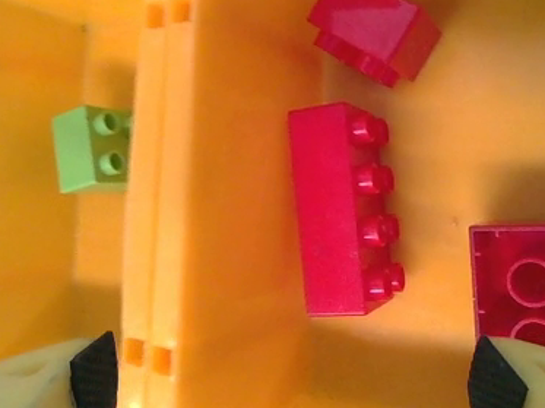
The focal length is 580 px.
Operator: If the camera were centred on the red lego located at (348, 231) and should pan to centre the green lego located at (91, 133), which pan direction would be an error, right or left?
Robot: Right
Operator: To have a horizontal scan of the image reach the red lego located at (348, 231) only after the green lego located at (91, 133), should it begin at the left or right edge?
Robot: Left
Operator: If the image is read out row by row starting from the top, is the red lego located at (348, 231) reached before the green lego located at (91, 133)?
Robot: No
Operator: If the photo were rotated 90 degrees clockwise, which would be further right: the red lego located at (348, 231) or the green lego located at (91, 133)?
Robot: The green lego
